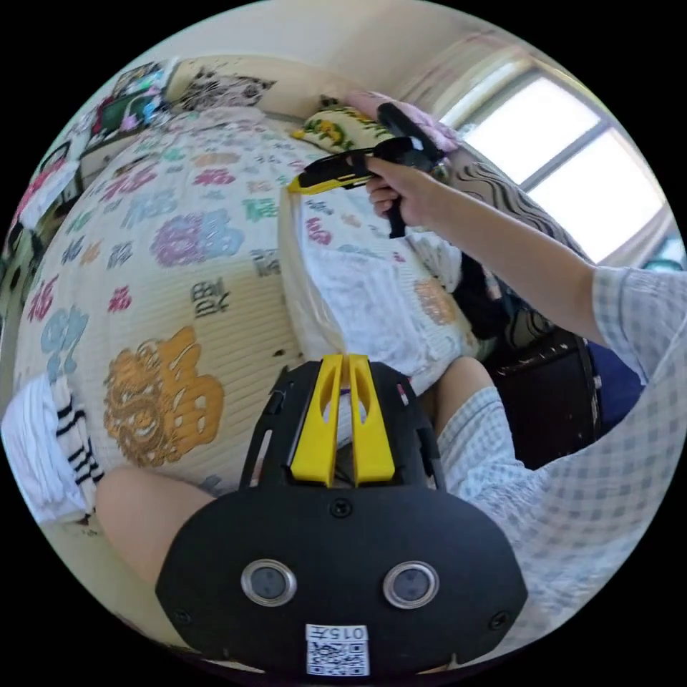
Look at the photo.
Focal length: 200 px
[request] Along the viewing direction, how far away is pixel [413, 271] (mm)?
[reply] The depth is 634 millimetres.
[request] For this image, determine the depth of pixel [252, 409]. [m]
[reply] The depth is 0.275 metres.
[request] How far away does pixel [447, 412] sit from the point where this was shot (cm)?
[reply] Maybe 46.9 centimetres.
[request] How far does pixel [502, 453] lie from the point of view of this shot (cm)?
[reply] Roughly 30.8 centimetres from the viewpoint.
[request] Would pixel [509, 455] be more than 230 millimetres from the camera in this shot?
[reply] yes
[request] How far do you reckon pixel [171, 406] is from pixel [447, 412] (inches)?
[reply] About 22.8 inches apart.
